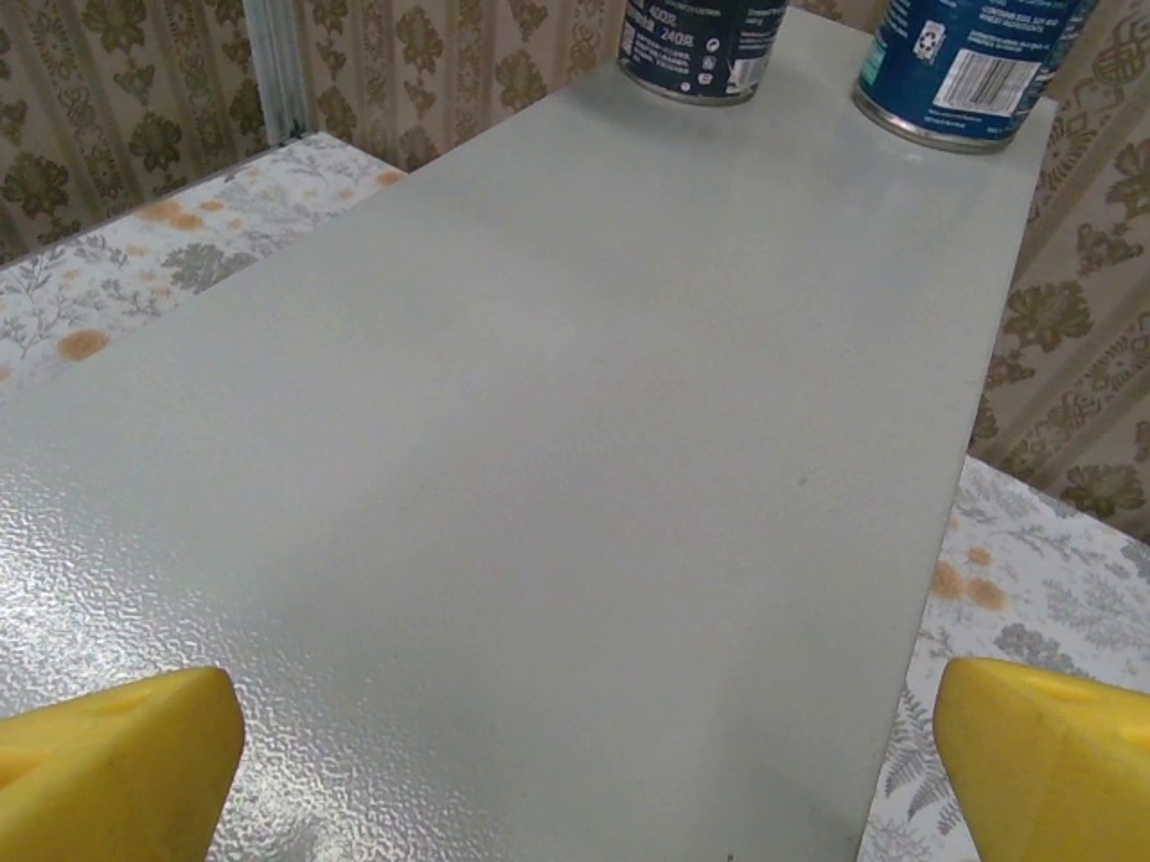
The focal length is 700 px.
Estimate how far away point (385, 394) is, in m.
0.185
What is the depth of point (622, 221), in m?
0.256
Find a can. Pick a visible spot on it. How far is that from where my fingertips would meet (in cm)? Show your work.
Where the fingertips would meet: at (589, 697), depth ~ 9.3 cm
Can: at (701, 52), depth ~ 31.3 cm
Forward = object depth - fingertip depth = 31.3 - 9.3 = 22.0 cm
Right of the fingertips ~ 5.3 cm
Down from the fingertips ~ -20.5 cm
Distance = sqrt(forward**2 + right**2 + down**2) = sqrt(22.0**2 + 5.3**2 + (-20.5)**2) = 30.5 cm
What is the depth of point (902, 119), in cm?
33.6
